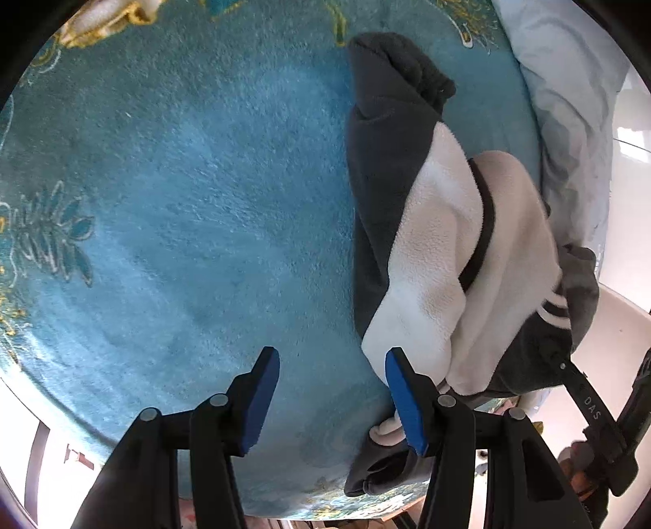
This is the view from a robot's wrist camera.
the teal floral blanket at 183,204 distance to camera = 12.5 centimetres
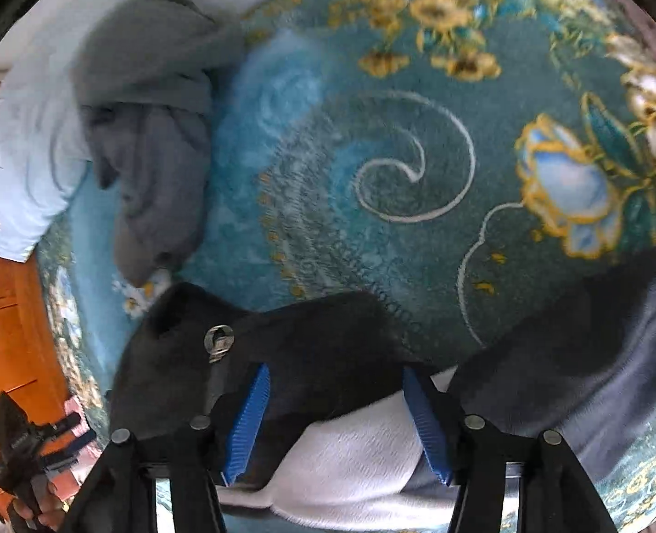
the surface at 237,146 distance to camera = 19.5 centimetres
